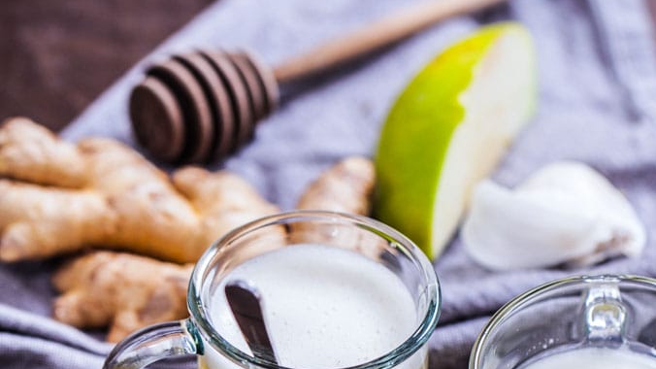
- How far apart, point to point, are the honey dipper near (248, 85) and the green apple slice near (453, 130)?
- 85 millimeters
- camera to the spot at (506, 75) distance pls
- 652 millimeters
- distance from camera to the honey dipper?
- 653 millimeters
- What distance is there between the knobby ginger piece near (118, 292) and the spot at (635, 84)?
- 202 millimeters
- Q: distance between the spot at (506, 75) and the spot at (282, 76)?
- 78 millimeters
- Work out how far the knobby ginger piece near (118, 292) is from the camera's viewpoint.
- 591 millimeters
